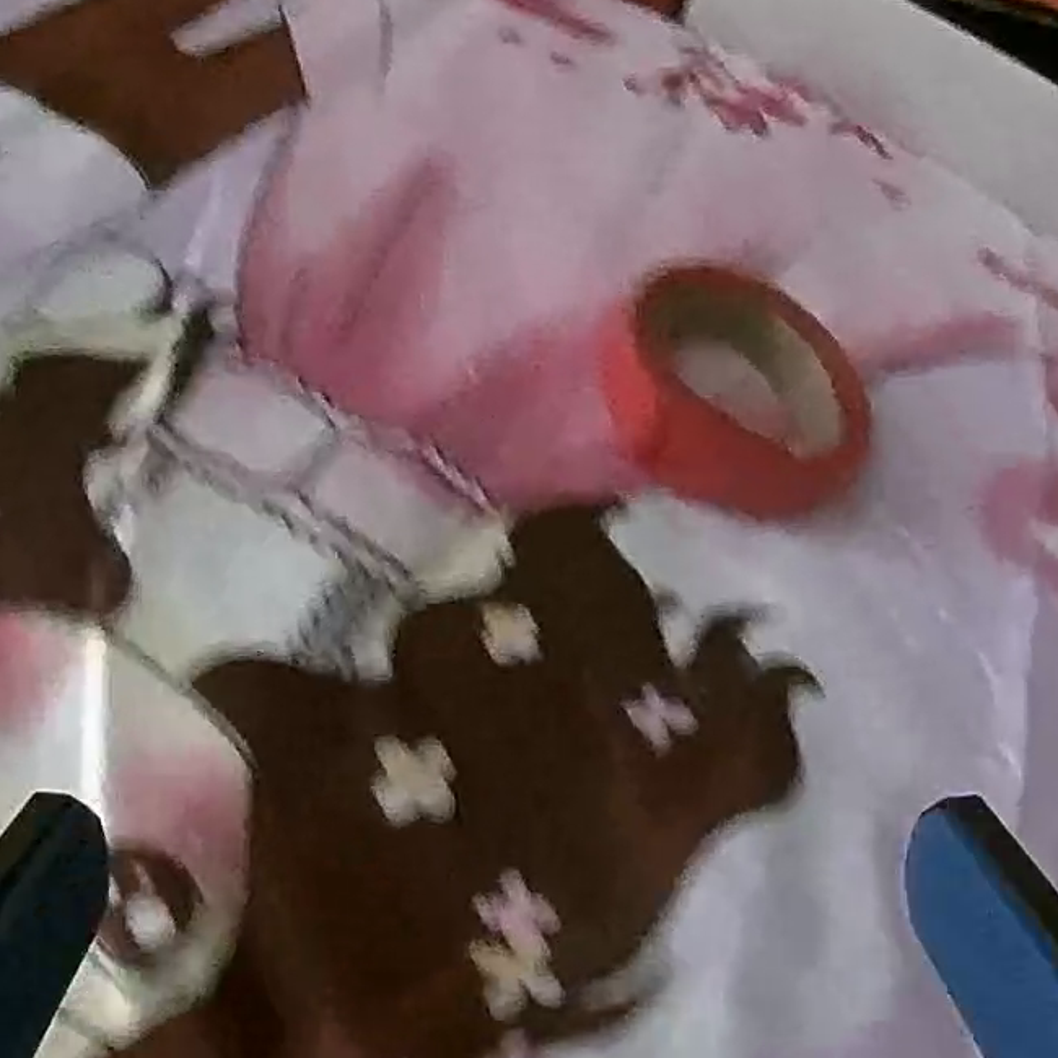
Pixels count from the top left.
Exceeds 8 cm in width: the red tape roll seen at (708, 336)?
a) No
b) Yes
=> a
